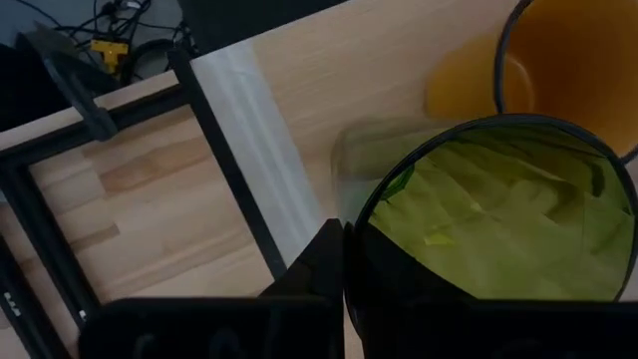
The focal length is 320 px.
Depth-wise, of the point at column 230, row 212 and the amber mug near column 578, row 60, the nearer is the amber mug near column 578, row 60.
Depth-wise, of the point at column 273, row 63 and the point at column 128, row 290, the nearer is the point at column 273, row 63.
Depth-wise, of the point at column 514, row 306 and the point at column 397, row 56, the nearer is the point at column 514, row 306.
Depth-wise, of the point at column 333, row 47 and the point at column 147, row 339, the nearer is the point at column 147, row 339.
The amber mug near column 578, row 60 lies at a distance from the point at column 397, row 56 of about 12.0 centimeters.
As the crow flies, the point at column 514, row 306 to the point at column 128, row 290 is 43.0 centimeters.
